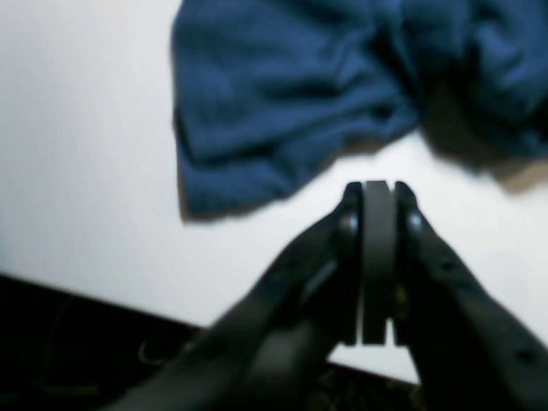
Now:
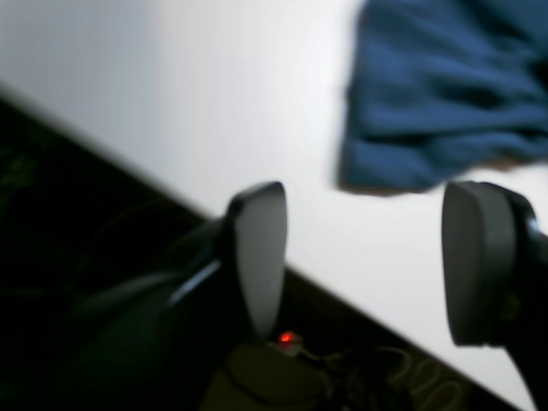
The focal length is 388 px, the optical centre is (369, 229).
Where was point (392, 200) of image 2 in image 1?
[251, 217]
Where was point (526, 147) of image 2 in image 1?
[380, 127]
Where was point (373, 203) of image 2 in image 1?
[234, 226]
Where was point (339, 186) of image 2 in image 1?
[192, 218]
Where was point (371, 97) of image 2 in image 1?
[196, 122]
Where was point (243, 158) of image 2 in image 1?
[80, 217]
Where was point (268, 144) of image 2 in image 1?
[105, 196]
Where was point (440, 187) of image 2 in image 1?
[301, 192]
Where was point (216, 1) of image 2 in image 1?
[12, 67]
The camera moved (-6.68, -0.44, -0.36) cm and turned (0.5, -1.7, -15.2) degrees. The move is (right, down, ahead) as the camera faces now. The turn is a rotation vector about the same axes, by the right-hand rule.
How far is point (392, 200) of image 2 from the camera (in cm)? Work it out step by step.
In image 1: (251, 217)
Lens distortion: small
Without the rotation = (251, 217) rotated by (-0.5, 1.7, 15.2) degrees = (270, 192)
Shift in x = 270 - 392 = -122 px
Pixels from centre = 270 - 369 = -99 px
Depth = (focal length * move right - pixels from centre * move ahead) / shift = (388 * (-6.68) - (-99) * (-0.36)) / (-122) = (-2591.84 - 35.64) / (-122) = -2627.48 / (-122) = 21.5 cm
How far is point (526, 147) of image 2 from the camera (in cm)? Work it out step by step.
In image 1: (380, 127)
Lens distortion: small
Without the rotation = (380, 127) rotated by (-0.5, 1.7, 15.2) degrees = (417, 138)
Shift in x = 417 - 526 = -109 px
Pixels from centre = 417 - 369 = 48 px
Depth = (focal length * move right - pixels from centre * move ahead) / shift = (388 * (-6.68) - 48 * (-0.36)) / (-109) = (-2591.84 - (-17.28)) / (-109) = -2574.56 / (-109) = 23.6 cm
